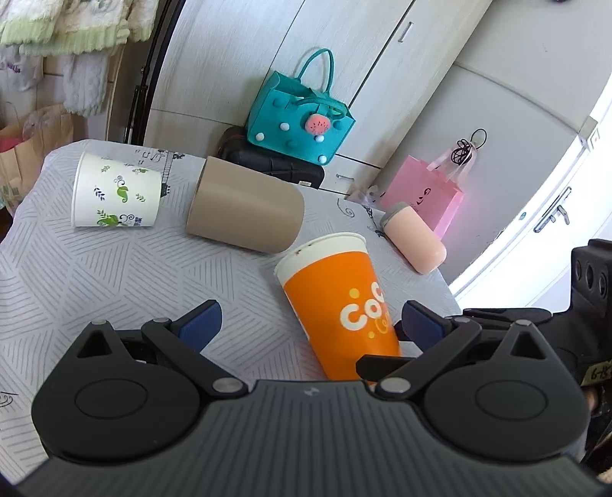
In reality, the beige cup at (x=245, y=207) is 7.1 cm wide.
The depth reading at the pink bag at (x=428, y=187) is 98.9 cm.
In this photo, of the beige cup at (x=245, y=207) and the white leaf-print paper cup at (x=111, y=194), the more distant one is the beige cup.
